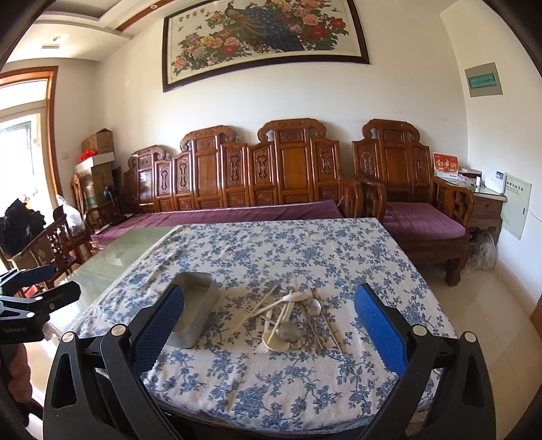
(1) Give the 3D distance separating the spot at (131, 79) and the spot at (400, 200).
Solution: Approximately 9.4 ft.
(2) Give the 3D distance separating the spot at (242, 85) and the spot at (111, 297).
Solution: Approximately 5.5 ft.
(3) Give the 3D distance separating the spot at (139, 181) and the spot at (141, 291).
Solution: Approximately 5.6 ft.
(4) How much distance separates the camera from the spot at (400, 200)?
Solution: Approximately 4.6 ft.
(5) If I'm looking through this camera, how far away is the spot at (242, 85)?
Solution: Approximately 4.6 ft.
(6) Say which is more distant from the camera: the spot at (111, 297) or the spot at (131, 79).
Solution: The spot at (131, 79).
